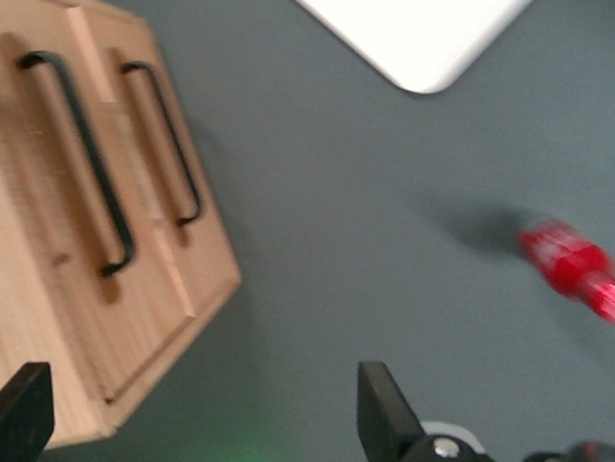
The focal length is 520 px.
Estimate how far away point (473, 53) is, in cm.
53.4
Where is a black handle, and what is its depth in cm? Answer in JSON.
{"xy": [32, 58], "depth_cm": 35.7}
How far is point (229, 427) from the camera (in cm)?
69.2
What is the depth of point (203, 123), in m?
0.63
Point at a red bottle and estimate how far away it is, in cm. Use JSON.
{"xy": [573, 266], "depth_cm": 44.2}
